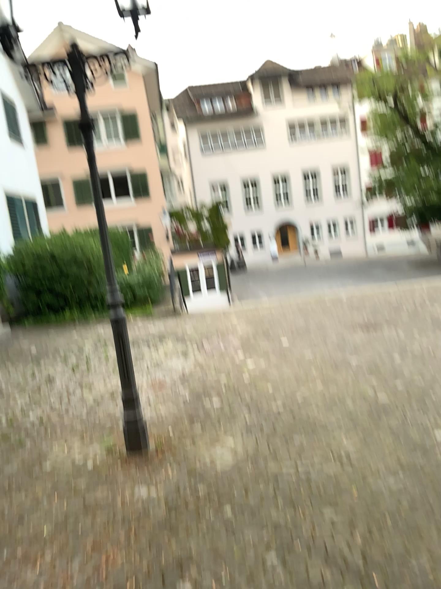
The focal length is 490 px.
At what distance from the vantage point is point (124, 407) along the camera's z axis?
392cm

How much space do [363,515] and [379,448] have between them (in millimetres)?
950

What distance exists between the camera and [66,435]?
4629mm

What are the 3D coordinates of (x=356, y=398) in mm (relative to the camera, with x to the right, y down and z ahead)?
(1306, 1019, 4773)

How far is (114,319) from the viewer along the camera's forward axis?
146 inches

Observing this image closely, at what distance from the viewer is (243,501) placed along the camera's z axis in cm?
301

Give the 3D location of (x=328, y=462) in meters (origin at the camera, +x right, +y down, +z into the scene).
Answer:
(0.75, 1.19, 3.45)

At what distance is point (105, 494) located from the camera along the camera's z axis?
3324 millimetres

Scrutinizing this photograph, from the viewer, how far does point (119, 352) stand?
384cm

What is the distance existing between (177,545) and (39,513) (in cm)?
110

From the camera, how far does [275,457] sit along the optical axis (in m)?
3.62

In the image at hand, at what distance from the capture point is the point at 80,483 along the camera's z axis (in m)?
3.56

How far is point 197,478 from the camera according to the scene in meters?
3.40

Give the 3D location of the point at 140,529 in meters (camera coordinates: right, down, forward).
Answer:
(-0.47, 1.35, 2.82)
